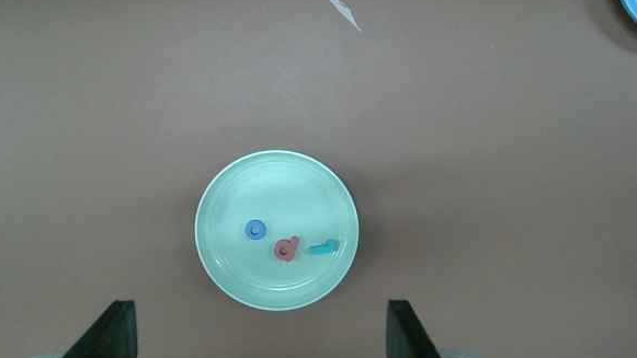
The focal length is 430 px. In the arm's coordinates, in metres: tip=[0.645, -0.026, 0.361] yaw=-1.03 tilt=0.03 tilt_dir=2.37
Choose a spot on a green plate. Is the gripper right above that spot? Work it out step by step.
Green plate: at (282, 188)
Spot straight below the gripper: (290, 171)
Error right in the image ≈ -0.011 m
Error up in the image ≈ -0.022 m
Image right, in the arm's axes = (cos(yaw), sin(yaw)) = (cos(-1.03), sin(-1.03)) = (0.515, -0.857)
Image up, in the arm's axes = (-sin(yaw), cos(yaw)) = (0.857, 0.515)
Move = error right × image right + error up × image up = -0.011 × (0.515, -0.857) + (-0.022) × (0.857, 0.515) = (-0.025, -0.002) m
New position = tip + move = (0.645, -0.026) + (-0.025, -0.002) = (0.620, -0.028) m
Distance to move = √((-0.025)² + (-0.002)²) = 0.025 m
Lined up (within 0.02 m)? 0.025 ≥ 0.02, so no
